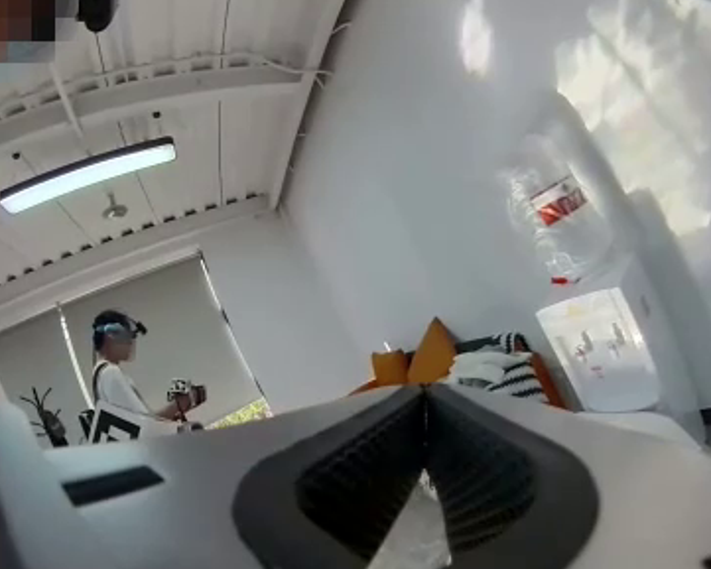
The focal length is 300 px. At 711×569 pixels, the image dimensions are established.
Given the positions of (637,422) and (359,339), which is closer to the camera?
(637,422)

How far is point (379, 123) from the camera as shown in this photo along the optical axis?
62.00 inches

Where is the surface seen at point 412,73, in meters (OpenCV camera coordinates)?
(0.237, -1.031, 1.217)

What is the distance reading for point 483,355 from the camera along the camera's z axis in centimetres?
125.7

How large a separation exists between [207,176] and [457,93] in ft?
8.251

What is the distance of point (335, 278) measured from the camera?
119.44 inches

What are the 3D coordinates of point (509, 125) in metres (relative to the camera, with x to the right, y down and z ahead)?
(0.569, -0.609, 0.923)

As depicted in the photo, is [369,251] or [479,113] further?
[369,251]

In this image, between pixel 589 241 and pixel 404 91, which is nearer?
pixel 589 241

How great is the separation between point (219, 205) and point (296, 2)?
2.443 m

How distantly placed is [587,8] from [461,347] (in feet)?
5.491

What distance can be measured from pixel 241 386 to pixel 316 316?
110.8cm

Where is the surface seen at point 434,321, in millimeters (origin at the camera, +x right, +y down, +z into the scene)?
(487, 245, 1837)

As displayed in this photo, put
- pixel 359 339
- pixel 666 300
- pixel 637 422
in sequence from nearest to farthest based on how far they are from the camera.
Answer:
pixel 637 422 → pixel 666 300 → pixel 359 339

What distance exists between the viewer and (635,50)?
0.441m

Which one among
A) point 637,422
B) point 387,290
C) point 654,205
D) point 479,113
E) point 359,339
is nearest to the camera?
point 637,422

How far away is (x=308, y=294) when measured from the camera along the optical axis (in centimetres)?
344.3

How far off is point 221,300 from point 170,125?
6.134ft

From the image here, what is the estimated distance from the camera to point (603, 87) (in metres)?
0.577

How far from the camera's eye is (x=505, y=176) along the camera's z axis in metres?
0.784

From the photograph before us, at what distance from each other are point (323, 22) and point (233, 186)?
2.086 meters

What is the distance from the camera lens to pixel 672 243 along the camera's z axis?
1.921ft

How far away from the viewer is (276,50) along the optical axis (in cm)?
166.7
